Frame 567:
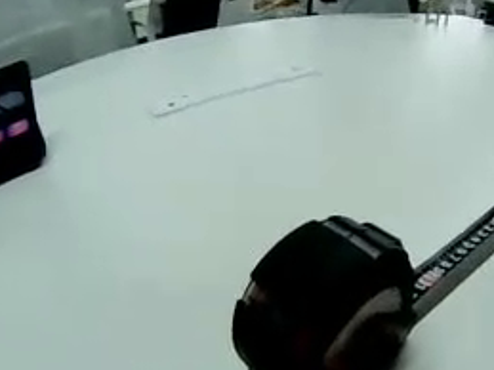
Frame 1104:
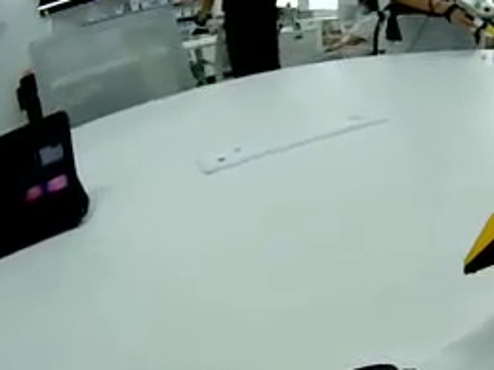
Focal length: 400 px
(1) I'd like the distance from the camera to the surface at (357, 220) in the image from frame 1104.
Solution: ~36.1 cm
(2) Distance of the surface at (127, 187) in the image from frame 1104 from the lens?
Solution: ~54.3 cm
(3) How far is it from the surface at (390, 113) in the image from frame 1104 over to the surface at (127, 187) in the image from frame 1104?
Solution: ~44.5 cm
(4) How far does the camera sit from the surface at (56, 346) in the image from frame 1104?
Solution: ~28.3 cm
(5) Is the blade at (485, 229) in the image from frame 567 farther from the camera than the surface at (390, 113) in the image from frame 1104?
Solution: no
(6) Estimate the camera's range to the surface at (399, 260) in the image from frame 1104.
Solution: ~29.6 cm
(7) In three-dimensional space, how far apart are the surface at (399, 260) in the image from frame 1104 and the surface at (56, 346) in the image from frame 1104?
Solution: ~28.7 cm
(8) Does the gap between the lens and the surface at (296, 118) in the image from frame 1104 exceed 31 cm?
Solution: yes
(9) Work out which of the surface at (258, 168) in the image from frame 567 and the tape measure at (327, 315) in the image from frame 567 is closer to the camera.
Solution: the tape measure at (327, 315) in the image from frame 567
